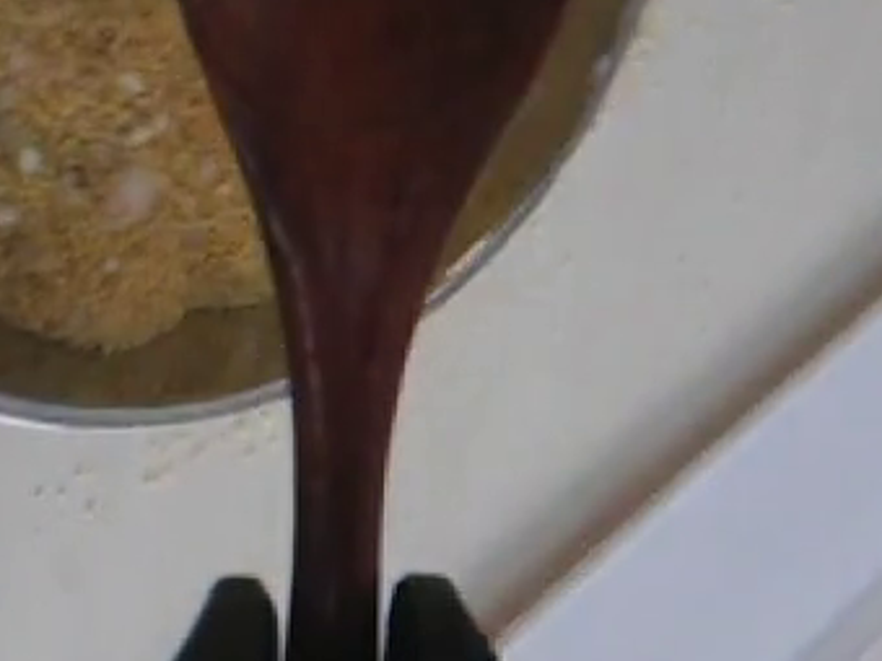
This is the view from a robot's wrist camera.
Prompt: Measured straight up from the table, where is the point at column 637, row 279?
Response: ~0.0 centimeters

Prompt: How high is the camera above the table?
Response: ~19.5 centimeters

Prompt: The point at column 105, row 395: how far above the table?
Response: ~6.2 centimeters

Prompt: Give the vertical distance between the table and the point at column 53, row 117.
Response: ~4.5 centimeters

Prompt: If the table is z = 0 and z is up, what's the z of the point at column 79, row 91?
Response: ~4.4 centimeters

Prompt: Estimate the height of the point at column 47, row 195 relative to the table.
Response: ~4.7 centimeters

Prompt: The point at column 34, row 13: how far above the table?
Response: ~4.2 centimeters

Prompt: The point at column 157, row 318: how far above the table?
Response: ~5.1 centimeters

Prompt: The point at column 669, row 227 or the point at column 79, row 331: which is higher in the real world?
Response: the point at column 79, row 331

